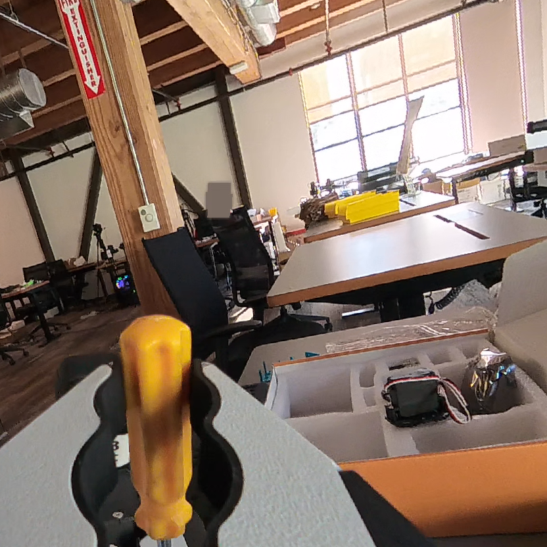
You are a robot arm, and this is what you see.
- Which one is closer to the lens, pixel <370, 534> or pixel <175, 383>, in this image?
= pixel <370, 534>
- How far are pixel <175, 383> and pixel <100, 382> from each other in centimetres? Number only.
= 2.2
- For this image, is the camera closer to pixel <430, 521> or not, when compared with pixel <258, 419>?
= Nope.
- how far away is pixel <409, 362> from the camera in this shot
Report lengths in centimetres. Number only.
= 74.3
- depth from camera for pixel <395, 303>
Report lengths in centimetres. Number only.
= 161.1
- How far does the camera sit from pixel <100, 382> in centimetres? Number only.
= 11.2
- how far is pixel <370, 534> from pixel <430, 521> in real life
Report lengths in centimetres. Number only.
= 44.1
